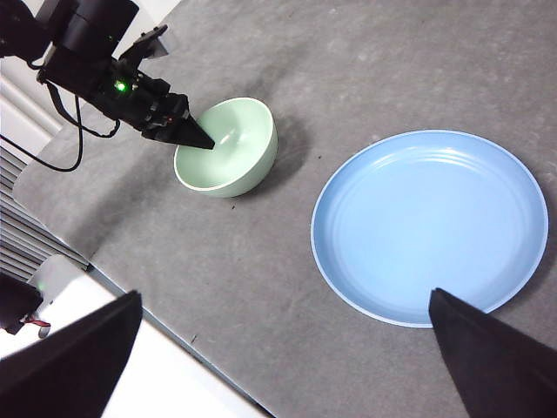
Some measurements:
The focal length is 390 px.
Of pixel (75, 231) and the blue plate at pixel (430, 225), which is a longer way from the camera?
pixel (75, 231)

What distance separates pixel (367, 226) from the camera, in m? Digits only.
0.392

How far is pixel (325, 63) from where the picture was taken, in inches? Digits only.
22.1

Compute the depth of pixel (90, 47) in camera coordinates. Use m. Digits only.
0.380

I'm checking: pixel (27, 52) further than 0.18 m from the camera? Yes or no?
Yes.

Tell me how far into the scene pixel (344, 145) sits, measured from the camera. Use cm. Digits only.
46.7

